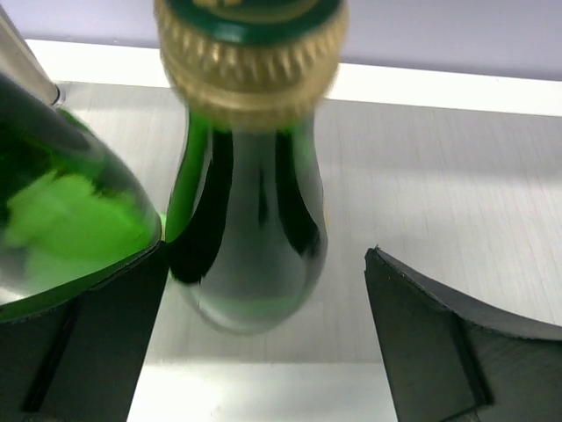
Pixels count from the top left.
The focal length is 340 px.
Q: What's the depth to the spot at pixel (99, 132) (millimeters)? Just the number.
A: 248
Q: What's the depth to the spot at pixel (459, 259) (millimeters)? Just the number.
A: 235
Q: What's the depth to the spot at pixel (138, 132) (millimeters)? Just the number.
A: 251
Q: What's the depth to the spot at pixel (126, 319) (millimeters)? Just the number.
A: 110
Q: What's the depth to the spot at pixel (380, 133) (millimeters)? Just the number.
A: 272
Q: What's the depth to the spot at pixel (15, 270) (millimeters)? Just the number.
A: 123
